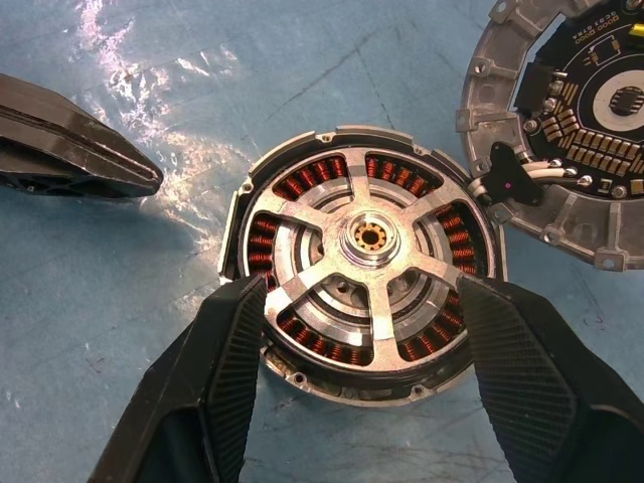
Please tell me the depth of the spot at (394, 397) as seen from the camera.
0.121 meters
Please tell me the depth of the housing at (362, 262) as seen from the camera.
0.125 meters
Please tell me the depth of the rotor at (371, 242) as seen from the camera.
0.129 meters
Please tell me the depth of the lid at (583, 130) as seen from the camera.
0.114 meters
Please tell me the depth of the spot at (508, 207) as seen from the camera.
0.127 meters
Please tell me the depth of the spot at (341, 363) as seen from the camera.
0.116 meters
